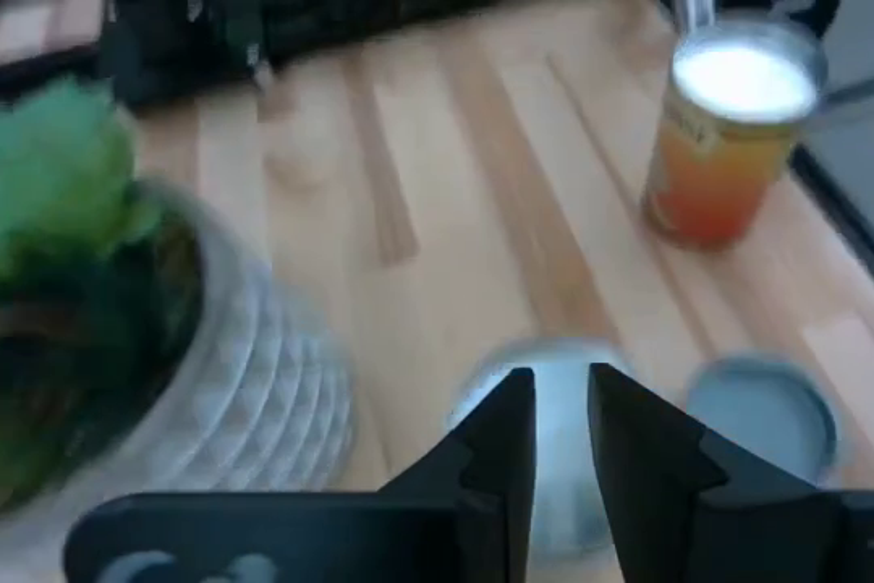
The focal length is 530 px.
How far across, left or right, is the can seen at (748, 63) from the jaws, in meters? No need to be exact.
Roughly 0.09 meters to the right.

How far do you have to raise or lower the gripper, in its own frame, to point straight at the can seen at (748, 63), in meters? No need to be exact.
Shift 0.07 meters up.

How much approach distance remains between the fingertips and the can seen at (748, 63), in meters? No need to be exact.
Roughly 0.16 meters ahead of the tips.

